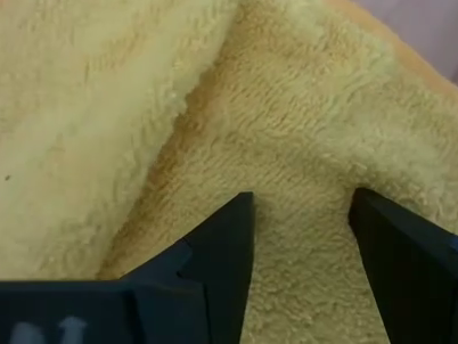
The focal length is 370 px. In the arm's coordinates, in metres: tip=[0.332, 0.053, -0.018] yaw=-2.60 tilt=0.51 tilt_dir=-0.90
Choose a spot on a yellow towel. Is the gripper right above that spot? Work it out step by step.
Yellow towel: at (172, 91)
Where the gripper would land: (303, 207)
Gap right in the picture ≈ -0.037 m
Gap up in the picture ≈ 0.033 m
Picture right, in the arm's axes = (cos(yaw), sin(yaw)) = (cos(-2.60), sin(-2.60)) = (-0.857, -0.516)
Picture up, in the arm's axes = (-sin(yaw), cos(yaw)) = (0.516, -0.857)
Move = gap right * picture right + gap up * picture up = -0.037 * (-0.857, -0.516) + 0.033 * (0.516, -0.857) = (0.049, -0.009) m
Goal = tip + move = (0.332, 0.053) + (0.049, -0.009) = (0.381, 0.044) m
Distance to move = sqrt(0.049^2 + (-0.009)^2) = 0.050 m
Lined up (within 0.02 m)? 0.050 >= 0.02, so no
